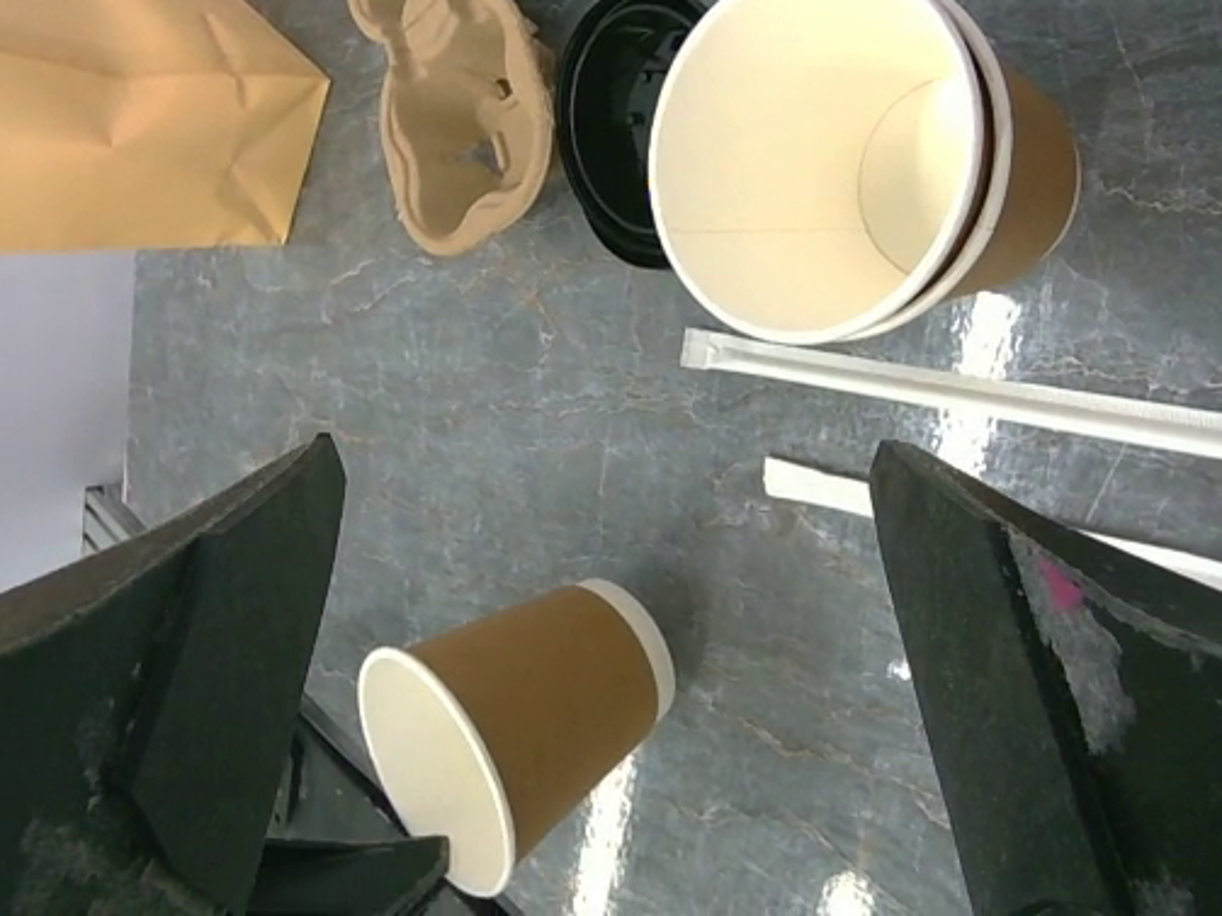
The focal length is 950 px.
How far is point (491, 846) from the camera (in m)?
0.298
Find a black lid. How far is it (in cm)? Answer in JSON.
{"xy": [618, 54], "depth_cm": 34.0}
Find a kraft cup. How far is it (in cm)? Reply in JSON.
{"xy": [501, 720], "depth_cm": 30.0}
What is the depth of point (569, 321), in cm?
42.3
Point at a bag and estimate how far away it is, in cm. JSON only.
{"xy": [64, 88], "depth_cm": 46.1}
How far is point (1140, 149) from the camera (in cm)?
26.4
